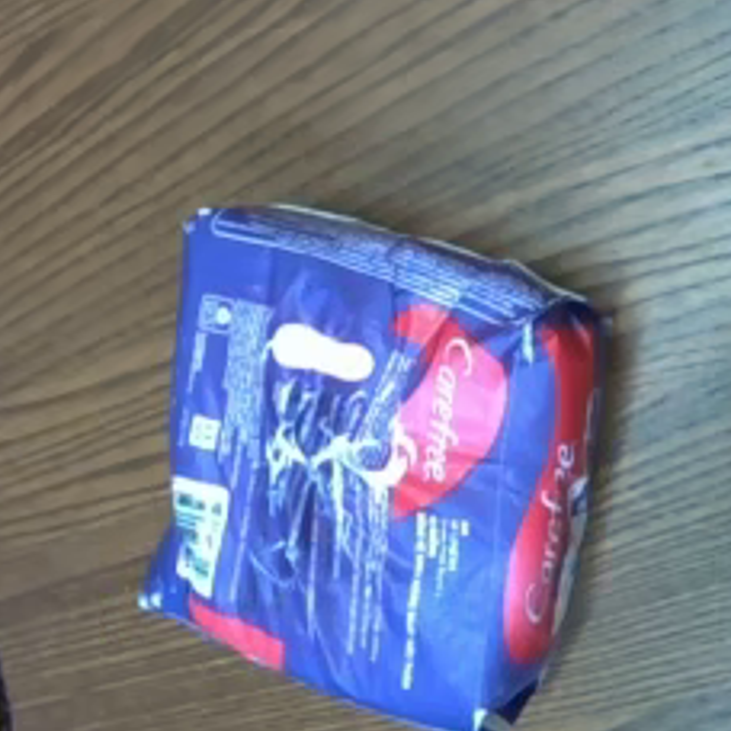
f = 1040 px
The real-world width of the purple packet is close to 12.1 cm.
